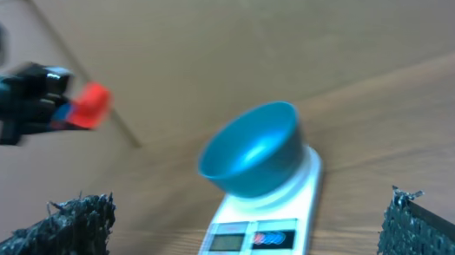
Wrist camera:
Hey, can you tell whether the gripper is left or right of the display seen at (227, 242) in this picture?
right

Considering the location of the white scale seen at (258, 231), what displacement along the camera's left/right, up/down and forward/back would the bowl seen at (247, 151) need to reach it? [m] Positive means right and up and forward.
[+0.016, -0.082, -0.129]

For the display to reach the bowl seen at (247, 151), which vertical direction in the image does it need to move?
up

